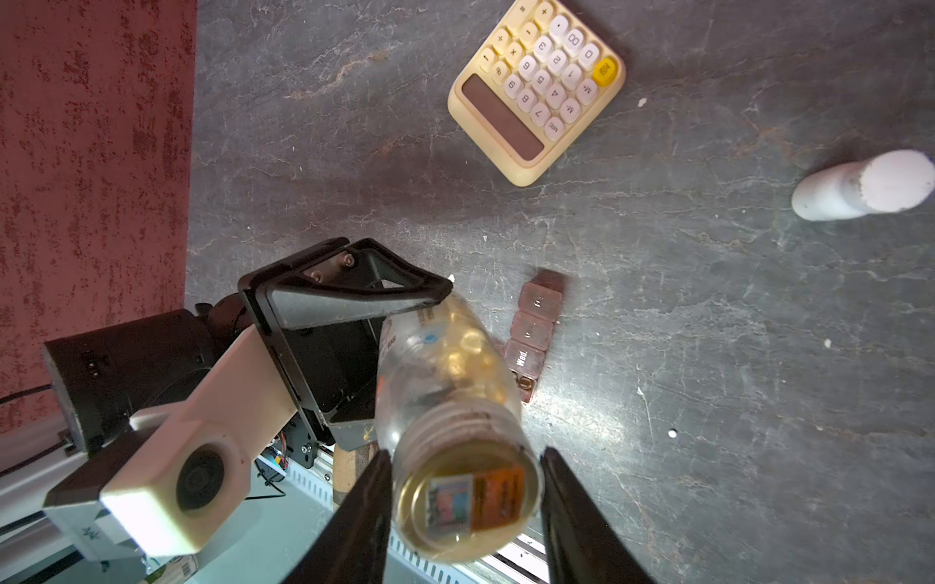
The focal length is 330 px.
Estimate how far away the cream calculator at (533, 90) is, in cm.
31.5
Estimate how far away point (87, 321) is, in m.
0.530
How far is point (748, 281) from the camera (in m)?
0.273
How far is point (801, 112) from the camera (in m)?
0.250
